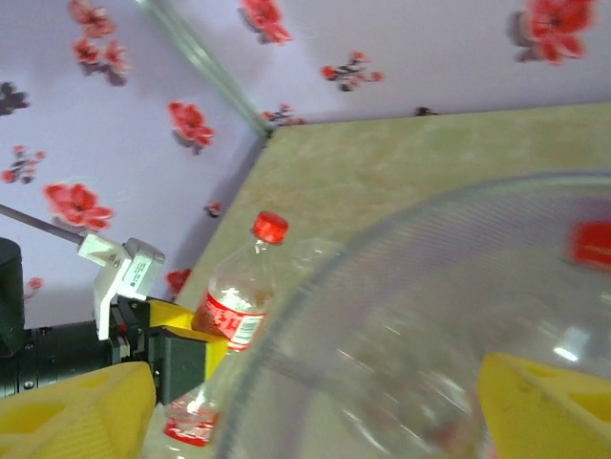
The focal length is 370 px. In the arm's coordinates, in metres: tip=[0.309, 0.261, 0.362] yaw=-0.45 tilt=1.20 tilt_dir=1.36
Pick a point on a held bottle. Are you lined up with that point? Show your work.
Held bottle: at (240, 306)
Spot straight below the gripper: below the picture
Offset right in the picture ≈ -0.157 m
Offset up in the picture ≈ 0.128 m
Picture right, in the arm's axes = (cos(yaw), sin(yaw)) = (cos(-0.45), sin(-0.45)) = (0.900, -0.435)
Picture up, in the arm's axes = (-sin(yaw), cos(yaw)) = (0.435, 0.900)
Move = offset right × picture right + offset up × picture up = -0.157 × (0.900, -0.435) + 0.128 × (0.435, 0.900) = (-0.086, 0.183) m
New position = tip + move = (0.309, 0.261) + (-0.086, 0.183) = (0.223, 0.444) m
Length of the move = √((-0.086)² + 0.183²) = 0.202 m
Lined up (within 0.02 m)? 0.202 ≥ 0.02, so no
